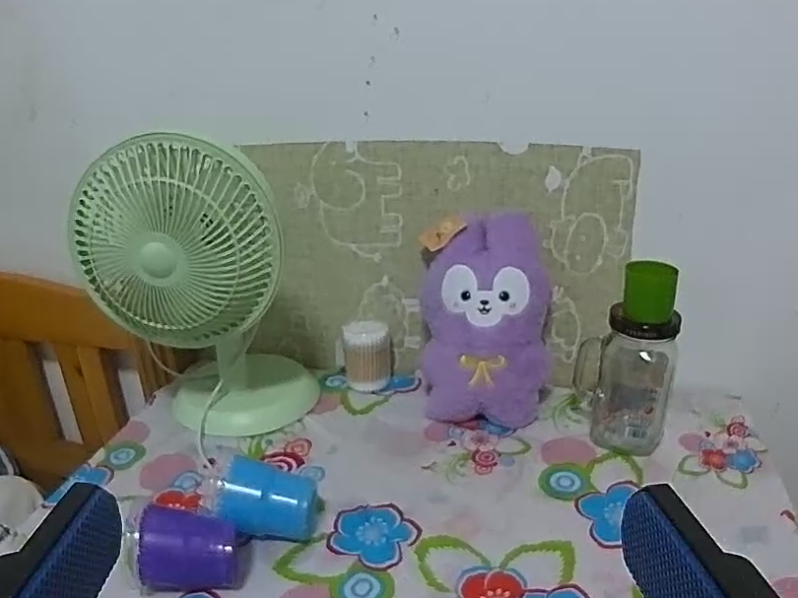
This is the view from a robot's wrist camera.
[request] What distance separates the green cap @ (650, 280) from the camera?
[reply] Roughly 509 mm
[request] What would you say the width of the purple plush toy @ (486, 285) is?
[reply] Roughly 127 mm
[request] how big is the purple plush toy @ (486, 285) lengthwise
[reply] Roughly 217 mm
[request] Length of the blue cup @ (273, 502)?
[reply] Roughly 82 mm
